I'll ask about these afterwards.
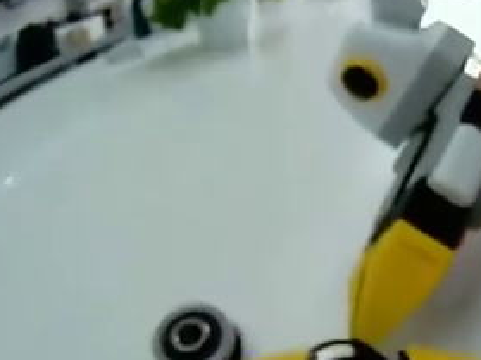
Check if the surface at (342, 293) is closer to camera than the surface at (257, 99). Yes
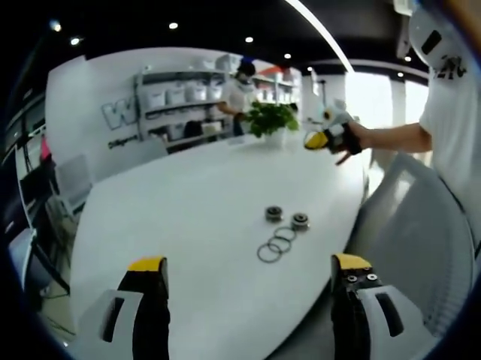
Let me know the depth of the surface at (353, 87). 141.6 inches
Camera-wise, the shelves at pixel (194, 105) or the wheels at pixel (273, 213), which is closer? The wheels
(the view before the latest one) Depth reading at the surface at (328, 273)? 7.9 inches
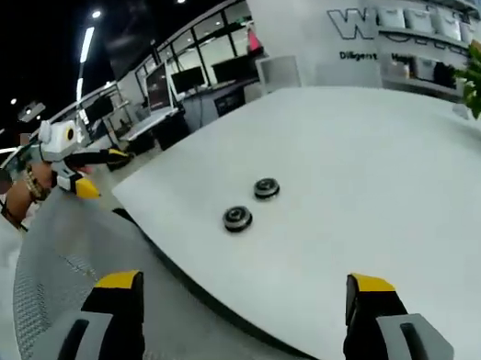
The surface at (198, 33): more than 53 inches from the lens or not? Yes
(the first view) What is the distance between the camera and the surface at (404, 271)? 4.8 inches
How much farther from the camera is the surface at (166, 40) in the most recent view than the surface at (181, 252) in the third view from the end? 133.6 inches
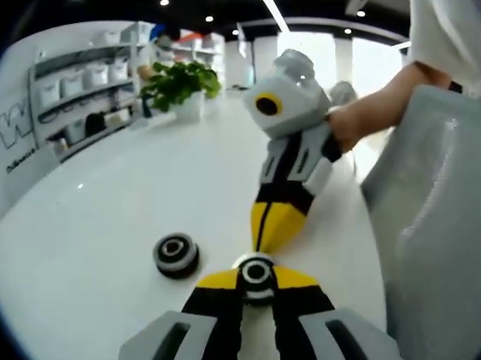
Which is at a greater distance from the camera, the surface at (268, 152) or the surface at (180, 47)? The surface at (180, 47)
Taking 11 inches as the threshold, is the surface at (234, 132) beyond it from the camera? Yes
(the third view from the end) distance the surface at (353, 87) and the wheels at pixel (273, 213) 226.8 inches
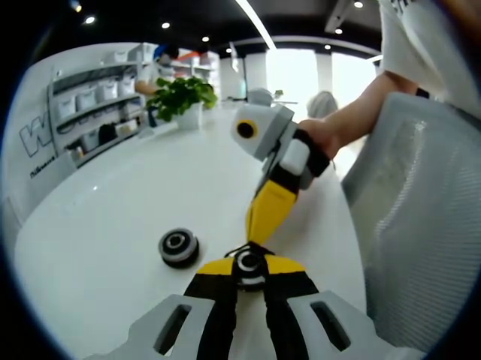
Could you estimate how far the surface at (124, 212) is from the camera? 8.3 inches
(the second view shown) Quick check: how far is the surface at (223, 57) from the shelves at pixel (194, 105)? 44.5 inches
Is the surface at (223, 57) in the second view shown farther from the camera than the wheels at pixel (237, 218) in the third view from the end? Yes
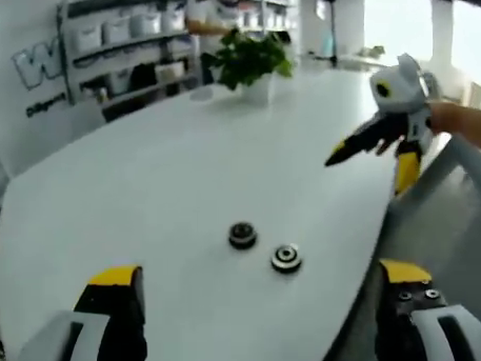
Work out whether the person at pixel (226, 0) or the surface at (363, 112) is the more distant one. The person at pixel (226, 0)
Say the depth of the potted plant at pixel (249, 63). 31.0 inches
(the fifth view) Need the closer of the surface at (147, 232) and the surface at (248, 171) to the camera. The surface at (147, 232)
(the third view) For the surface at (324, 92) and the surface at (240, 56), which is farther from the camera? The surface at (240, 56)
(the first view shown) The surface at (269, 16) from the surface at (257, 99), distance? 33.4 inches
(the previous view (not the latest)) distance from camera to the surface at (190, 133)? 25.4 inches
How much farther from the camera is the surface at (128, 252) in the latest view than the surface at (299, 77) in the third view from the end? 7.5 inches
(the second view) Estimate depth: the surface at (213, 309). 6.7 inches
